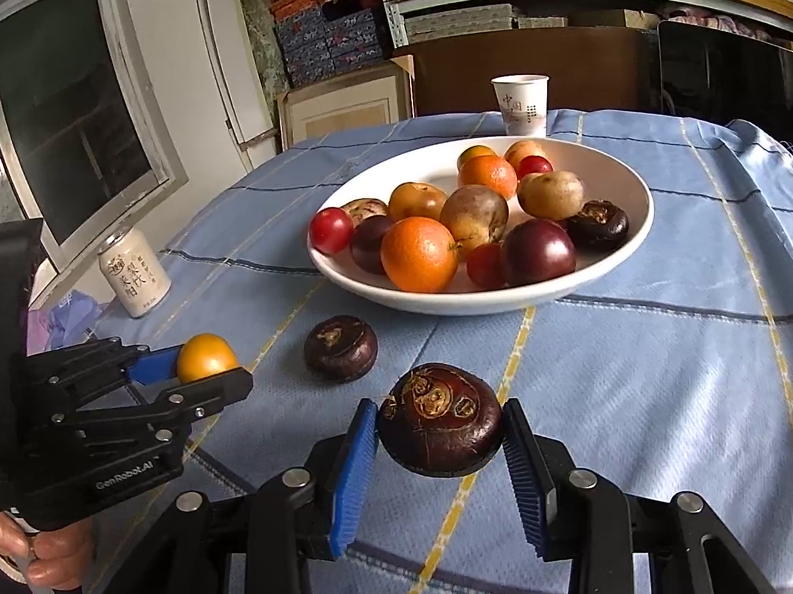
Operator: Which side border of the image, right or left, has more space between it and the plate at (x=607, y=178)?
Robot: left
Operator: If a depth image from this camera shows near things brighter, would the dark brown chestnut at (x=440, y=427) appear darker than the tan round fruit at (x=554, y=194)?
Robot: no
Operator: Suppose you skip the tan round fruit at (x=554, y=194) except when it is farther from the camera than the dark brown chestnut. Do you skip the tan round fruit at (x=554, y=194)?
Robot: no
